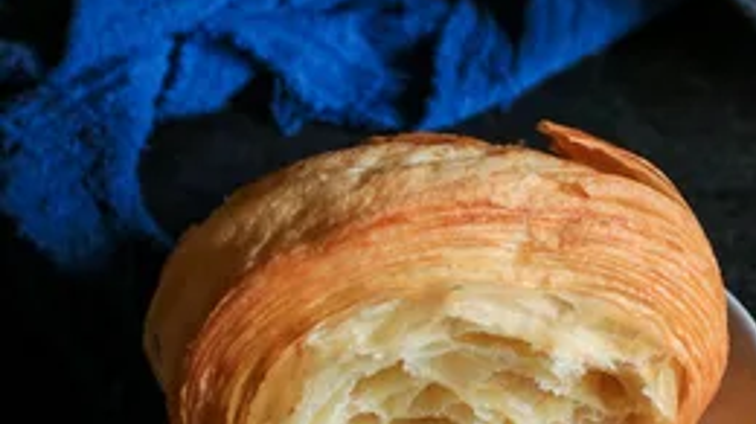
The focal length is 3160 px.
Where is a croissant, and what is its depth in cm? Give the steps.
Pixel: (443, 315)
Endpoints: (146, 338), (722, 291)
Span in pixels = √((722 − 146)² + (338 − 291)²) = 578 px
Actual span ≈ 11.8 cm
Depth = focal length × actual span ÷ span in pixels = 3160 × 11.8 ÷ 578 = 64.5 cm
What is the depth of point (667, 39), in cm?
86.7
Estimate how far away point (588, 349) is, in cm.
64.5
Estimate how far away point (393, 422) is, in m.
0.657
